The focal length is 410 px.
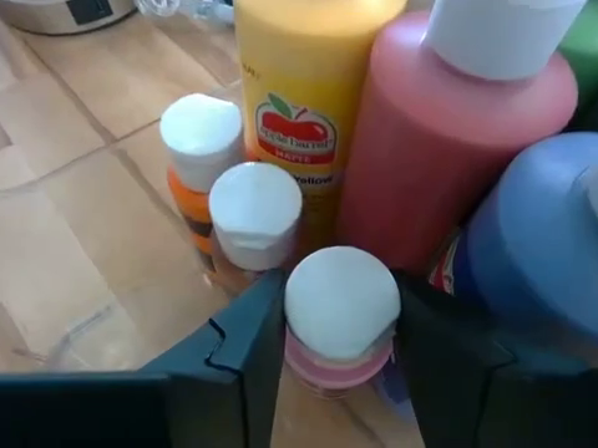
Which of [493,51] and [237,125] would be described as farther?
[237,125]

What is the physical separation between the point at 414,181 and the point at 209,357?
68mm

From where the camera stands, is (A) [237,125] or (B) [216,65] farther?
(B) [216,65]

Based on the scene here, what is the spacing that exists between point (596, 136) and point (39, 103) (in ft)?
1.02

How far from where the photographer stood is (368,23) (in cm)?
10.1

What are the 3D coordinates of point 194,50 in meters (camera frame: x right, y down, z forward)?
(-0.078, -0.131, 0.305)

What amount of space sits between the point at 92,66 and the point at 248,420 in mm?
307

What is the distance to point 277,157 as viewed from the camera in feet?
0.47

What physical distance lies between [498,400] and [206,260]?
0.519ft

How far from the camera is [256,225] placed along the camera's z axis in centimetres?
11.4

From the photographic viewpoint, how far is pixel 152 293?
8.22 inches

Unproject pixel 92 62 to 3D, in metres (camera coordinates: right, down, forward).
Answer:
(-0.150, -0.118, 0.295)

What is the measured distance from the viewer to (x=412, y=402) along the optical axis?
8.9 cm

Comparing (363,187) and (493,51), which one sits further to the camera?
(363,187)

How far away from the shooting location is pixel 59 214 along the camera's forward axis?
0.23 meters

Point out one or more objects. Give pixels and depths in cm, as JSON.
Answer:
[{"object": "small pink paint bottle", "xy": [339, 326], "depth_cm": 8.9}, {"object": "tall yellow bottle", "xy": [303, 101], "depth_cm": 11.9}, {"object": "tall red bottle", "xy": [457, 148], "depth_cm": 8.8}]

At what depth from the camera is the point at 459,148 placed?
0.09 metres

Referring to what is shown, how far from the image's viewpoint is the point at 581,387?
0.137 ft
